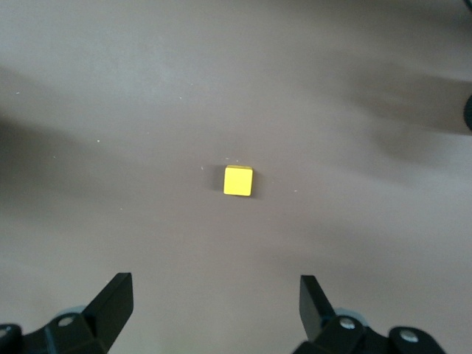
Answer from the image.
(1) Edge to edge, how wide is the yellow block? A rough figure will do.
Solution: 0.05 metres.
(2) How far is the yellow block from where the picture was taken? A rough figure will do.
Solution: 0.53 metres.
